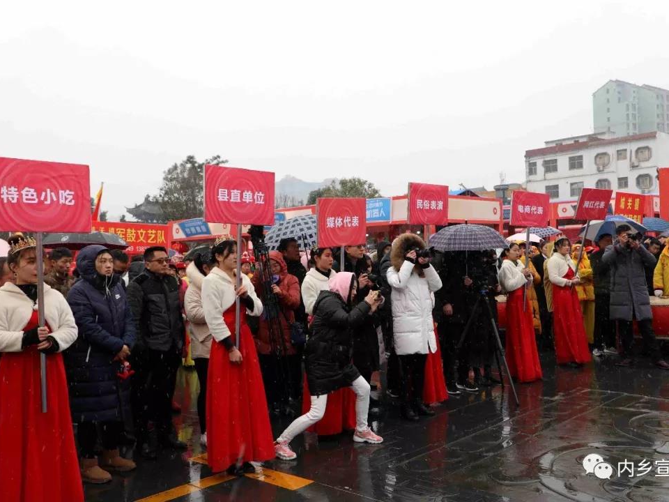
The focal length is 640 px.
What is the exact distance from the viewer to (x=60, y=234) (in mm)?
9575

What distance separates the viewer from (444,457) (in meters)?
5.01

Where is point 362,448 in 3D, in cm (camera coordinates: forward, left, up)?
(534, -23, -164)

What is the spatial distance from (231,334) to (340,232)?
7.20 ft

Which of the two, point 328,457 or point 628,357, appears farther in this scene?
point 628,357

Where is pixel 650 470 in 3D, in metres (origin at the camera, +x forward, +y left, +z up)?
(4.55, -2.24, -1.56)

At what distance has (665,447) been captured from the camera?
506 cm

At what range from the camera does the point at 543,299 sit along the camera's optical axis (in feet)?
33.9

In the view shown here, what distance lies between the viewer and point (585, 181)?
59862mm

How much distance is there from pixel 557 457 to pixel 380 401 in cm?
244

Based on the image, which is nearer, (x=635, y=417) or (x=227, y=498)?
(x=227, y=498)

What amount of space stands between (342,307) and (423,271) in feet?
4.12

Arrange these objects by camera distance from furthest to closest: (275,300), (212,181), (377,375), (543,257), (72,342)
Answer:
(543,257) → (377,375) → (275,300) → (212,181) → (72,342)

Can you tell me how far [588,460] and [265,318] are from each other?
3.17 metres

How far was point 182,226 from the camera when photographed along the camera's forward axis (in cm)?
3025

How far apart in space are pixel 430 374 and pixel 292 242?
201cm

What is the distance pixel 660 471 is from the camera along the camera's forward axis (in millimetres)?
4519

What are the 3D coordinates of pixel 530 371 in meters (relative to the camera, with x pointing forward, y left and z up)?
(7.74, -2.36, -1.45)

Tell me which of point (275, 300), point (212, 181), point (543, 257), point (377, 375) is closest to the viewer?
point (212, 181)

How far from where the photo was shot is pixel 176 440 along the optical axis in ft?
19.1

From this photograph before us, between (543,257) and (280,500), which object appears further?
(543,257)

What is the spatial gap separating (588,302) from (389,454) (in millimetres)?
5860

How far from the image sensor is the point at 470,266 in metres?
7.31
